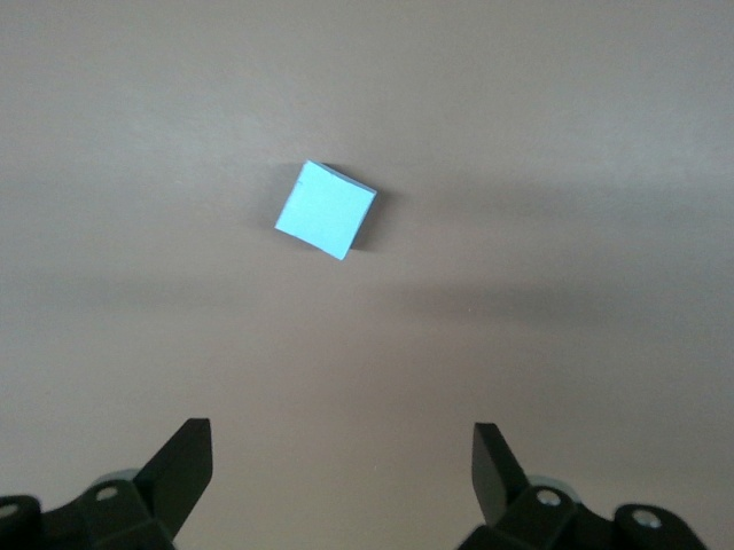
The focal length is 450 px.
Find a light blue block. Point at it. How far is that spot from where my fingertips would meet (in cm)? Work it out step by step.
Where the fingertips would meet: at (342, 447), depth ~ 16.4 cm
Light blue block: at (327, 205), depth ~ 34.5 cm
Ahead = object depth - fingertip depth = 34.5 - 16.4 = 18.1 cm
Right of the fingertips ~ -2.3 cm
Down from the fingertips ~ -12.0 cm
Total distance = sqrt(ahead**2 + right**2 + down**2) = sqrt(18.1**2 + (-2.3)**2 + (-12.0)**2) = 21.8 cm
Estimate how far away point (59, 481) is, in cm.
48.3
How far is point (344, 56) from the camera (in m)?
0.38
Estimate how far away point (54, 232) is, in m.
0.42
